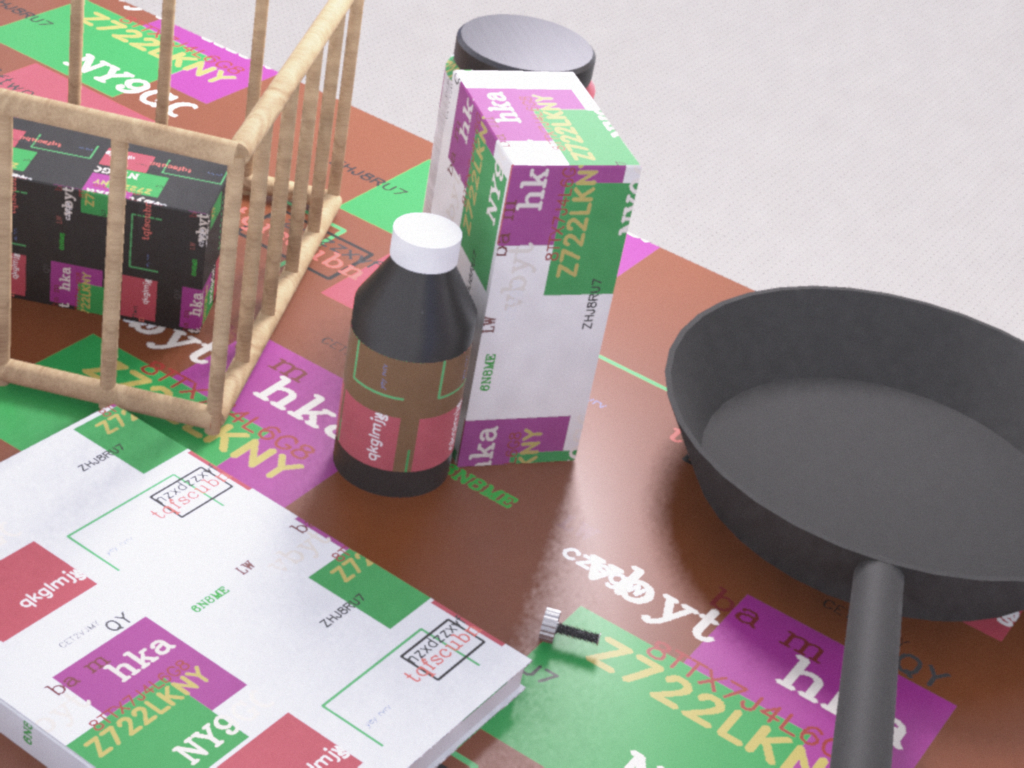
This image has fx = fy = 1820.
Of pixel [877, 702] and the box seen at [532, 254], which lies nearer to the camera?
pixel [877, 702]
Let me check the distance from the bottle seen at [406, 363] to the bolt seen at [557, 627].
13.2 centimeters
Checking: how far is pixel [307, 371] from the box seen at [532, 254]?
16.1 centimeters
Now find how far pixel [877, 702] is from pixel [961, 569].
19.9 centimeters
